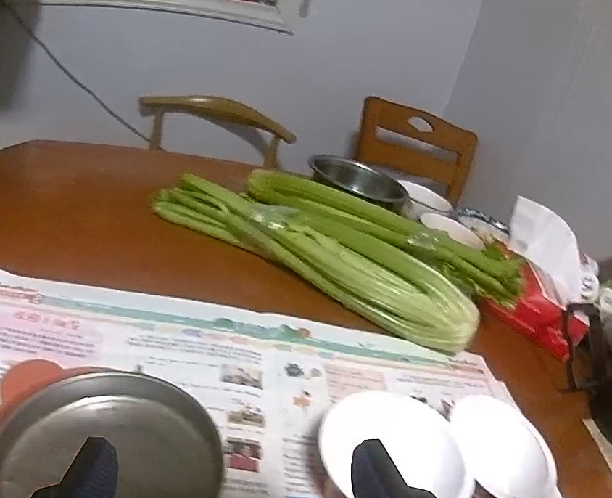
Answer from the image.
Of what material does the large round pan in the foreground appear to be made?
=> It appears to be made of metal.
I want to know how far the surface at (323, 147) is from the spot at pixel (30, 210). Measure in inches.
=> 46.9 in
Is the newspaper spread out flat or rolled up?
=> The newspaper is spread out flat.
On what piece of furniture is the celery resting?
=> A brown table
